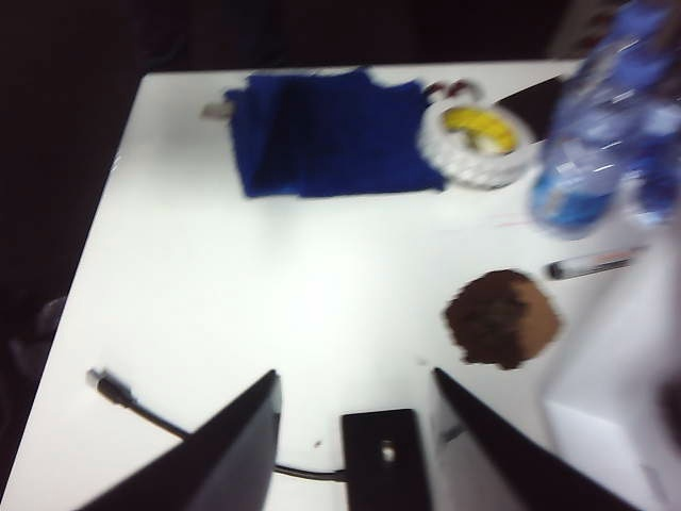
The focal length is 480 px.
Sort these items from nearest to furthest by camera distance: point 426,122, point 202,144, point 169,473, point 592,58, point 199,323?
1. point 169,473
2. point 199,323
3. point 592,58
4. point 426,122
5. point 202,144

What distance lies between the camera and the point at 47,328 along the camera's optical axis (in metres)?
0.413

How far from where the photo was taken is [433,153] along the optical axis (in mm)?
482

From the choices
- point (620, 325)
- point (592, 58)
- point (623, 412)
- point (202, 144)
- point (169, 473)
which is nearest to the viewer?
point (169, 473)

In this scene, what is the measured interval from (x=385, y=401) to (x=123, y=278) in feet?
0.804

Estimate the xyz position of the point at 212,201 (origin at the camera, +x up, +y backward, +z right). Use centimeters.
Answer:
(5.2, -47.9, -13.3)

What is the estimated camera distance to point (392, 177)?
47.6 cm

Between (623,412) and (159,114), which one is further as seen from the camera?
(159,114)

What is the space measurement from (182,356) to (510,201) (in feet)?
1.104

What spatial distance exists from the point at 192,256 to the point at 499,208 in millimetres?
297

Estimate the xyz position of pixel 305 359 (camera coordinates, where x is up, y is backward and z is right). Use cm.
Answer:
(-8.0, -37.1, -3.1)

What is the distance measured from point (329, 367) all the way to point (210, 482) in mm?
303

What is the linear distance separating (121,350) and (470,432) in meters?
0.354

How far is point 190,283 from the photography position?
0.414 meters

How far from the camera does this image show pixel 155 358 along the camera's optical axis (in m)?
0.370

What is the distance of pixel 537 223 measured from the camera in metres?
0.461

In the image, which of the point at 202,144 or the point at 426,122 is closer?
the point at 426,122

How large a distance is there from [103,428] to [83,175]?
0.340 metres

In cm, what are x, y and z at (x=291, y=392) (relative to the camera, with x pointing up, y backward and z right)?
(-10.1, -35.4, -4.0)

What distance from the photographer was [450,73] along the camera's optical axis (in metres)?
0.617

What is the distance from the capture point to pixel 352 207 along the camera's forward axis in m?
0.472

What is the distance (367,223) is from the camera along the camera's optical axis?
0.460 metres

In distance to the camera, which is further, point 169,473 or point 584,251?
point 584,251
